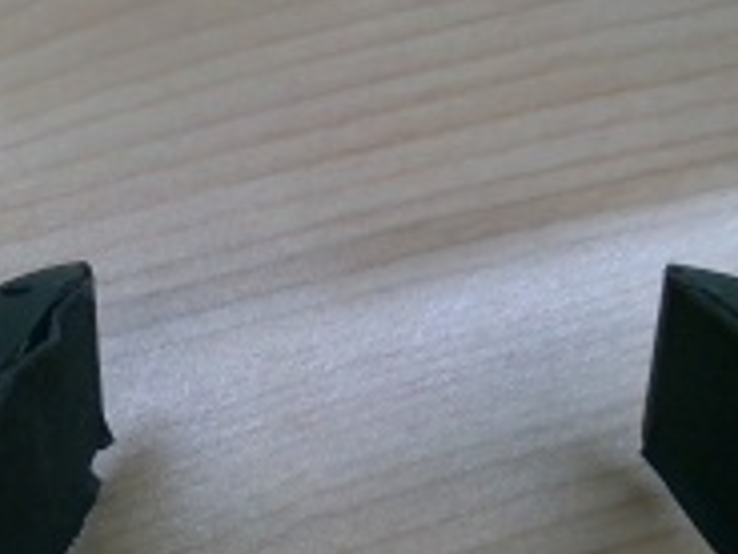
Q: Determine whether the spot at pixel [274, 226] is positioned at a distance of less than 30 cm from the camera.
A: Yes.
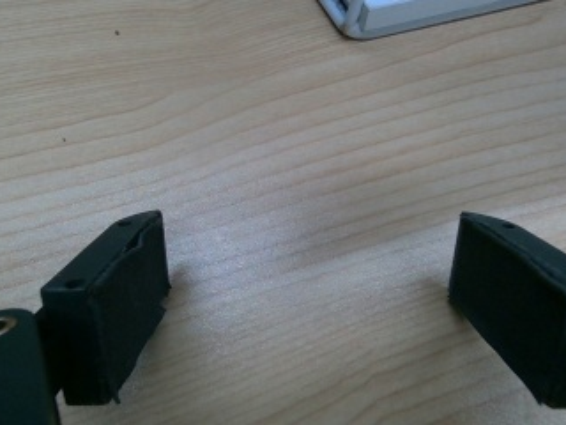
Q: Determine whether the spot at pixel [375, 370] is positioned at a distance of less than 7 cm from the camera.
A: No.
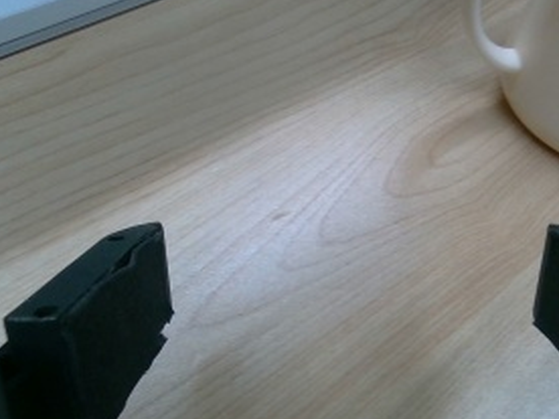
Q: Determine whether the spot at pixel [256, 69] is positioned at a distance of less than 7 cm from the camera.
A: No.
